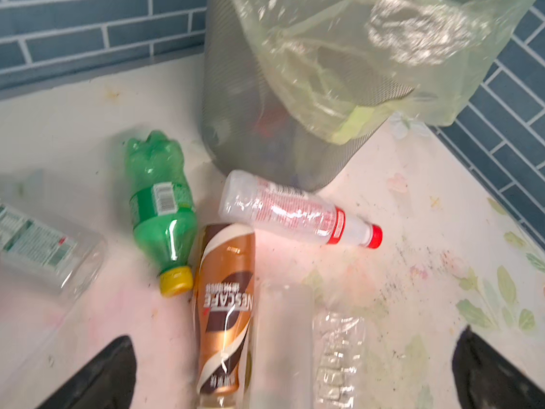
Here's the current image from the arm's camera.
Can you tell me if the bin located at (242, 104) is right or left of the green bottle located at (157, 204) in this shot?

right

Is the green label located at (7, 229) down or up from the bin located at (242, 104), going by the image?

down

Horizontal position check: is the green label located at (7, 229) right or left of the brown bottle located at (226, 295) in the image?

left

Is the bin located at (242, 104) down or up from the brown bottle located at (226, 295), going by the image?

up

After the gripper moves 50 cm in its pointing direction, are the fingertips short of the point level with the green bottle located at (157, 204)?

no

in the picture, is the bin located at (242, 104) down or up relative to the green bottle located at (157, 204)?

up

